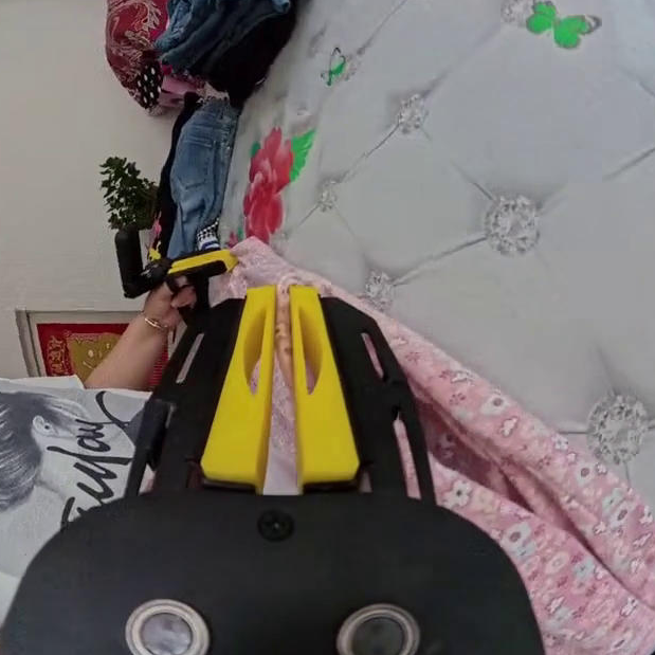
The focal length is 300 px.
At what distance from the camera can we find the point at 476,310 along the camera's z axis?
0.571ft

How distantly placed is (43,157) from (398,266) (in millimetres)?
2093

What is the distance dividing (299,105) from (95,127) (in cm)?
175.8

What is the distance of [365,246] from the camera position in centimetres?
25.3

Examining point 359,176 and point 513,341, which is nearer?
point 513,341

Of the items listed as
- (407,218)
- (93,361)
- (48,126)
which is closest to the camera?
(407,218)

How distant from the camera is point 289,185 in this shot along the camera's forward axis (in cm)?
36.0

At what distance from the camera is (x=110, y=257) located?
60.12 inches

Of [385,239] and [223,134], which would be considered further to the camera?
[223,134]

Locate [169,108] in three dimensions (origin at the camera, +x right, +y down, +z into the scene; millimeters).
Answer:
(-801, -1188, 1169)

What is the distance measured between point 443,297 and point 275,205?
297 millimetres

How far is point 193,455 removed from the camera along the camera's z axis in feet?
0.199

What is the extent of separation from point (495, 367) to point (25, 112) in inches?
90.79

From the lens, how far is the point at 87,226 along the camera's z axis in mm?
1358

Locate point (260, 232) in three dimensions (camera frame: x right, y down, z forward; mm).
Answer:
(-103, -151, 447)

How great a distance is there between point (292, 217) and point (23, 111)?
2.068 metres

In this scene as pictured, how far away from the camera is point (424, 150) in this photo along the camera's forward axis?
191mm

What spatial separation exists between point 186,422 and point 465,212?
0.189m

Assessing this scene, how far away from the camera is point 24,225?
3.645 feet

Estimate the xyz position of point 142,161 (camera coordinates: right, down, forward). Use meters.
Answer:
(-1.079, -1.000, 1.365)

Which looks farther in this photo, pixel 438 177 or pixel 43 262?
pixel 43 262

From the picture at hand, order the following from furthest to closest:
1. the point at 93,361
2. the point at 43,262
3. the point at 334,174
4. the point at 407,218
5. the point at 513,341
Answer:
the point at 93,361 → the point at 43,262 → the point at 334,174 → the point at 407,218 → the point at 513,341

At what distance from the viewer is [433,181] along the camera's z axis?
19.0 cm
